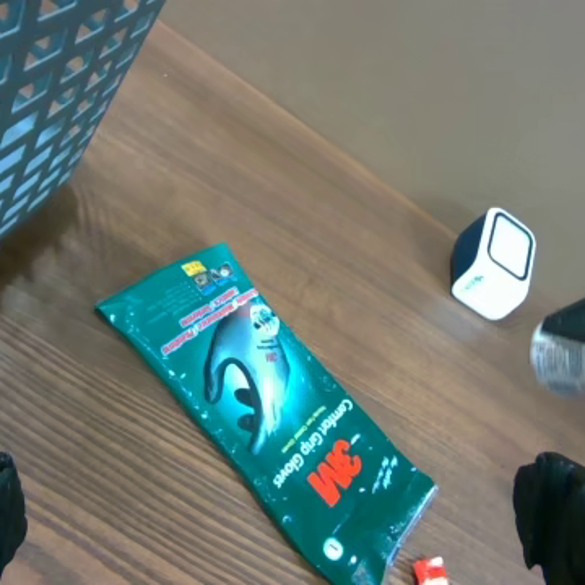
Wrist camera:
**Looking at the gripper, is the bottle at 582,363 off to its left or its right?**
right

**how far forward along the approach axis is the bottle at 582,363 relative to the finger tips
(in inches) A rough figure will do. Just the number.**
10

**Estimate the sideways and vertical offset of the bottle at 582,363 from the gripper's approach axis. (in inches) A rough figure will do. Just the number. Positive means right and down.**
(9, 6)

